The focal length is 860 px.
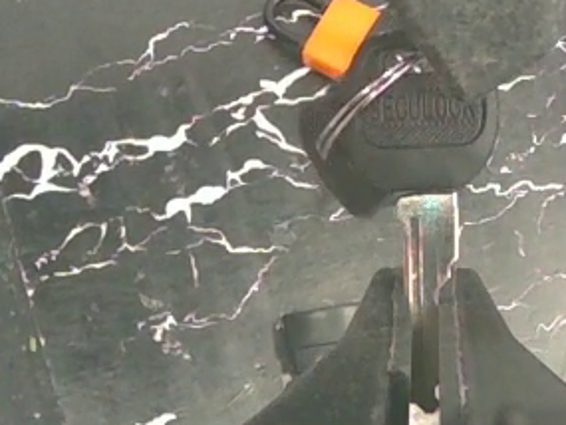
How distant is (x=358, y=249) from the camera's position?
43.4 cm

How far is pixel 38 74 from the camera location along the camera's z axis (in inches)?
17.73

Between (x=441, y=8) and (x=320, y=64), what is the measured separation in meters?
0.364

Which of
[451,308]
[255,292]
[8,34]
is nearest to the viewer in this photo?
[451,308]

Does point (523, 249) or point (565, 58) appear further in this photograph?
point (565, 58)

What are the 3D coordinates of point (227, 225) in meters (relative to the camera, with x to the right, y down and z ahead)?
(-0.025, 0.006, 0.434)

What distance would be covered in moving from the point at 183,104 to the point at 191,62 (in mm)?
24

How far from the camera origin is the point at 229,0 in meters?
0.466

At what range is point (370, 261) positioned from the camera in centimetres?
43.2

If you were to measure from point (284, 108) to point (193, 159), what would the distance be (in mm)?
53

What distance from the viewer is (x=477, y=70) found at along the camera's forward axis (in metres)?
0.088

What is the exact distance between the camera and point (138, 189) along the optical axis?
17.20 inches

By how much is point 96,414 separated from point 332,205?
0.144m

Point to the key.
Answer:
(404, 138)

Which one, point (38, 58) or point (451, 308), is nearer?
point (451, 308)

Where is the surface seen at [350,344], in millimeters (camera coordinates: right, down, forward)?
(8, 16, 105)

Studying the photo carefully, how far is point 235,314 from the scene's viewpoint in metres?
0.423

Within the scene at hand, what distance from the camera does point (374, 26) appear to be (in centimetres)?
44.6
